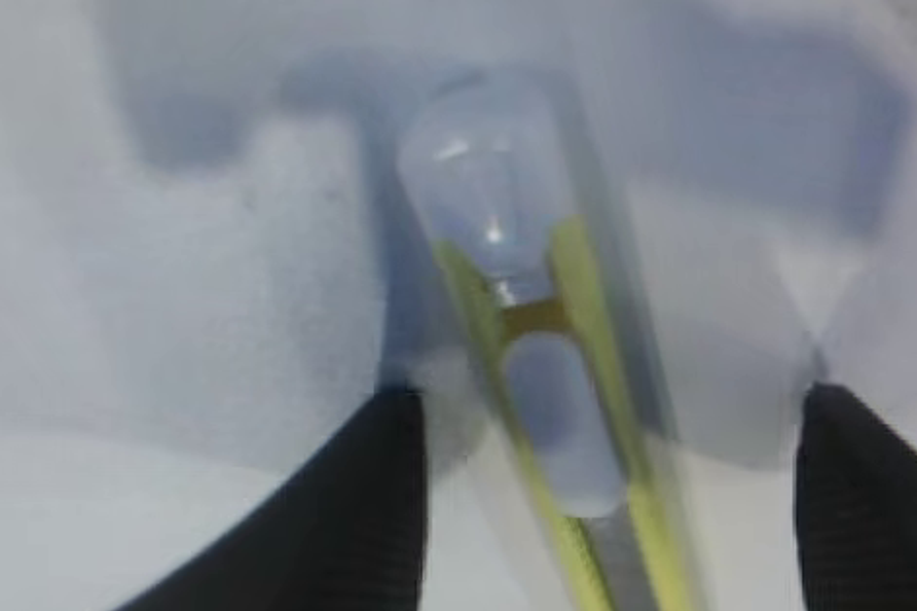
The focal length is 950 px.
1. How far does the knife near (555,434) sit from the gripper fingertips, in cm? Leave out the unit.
1.5
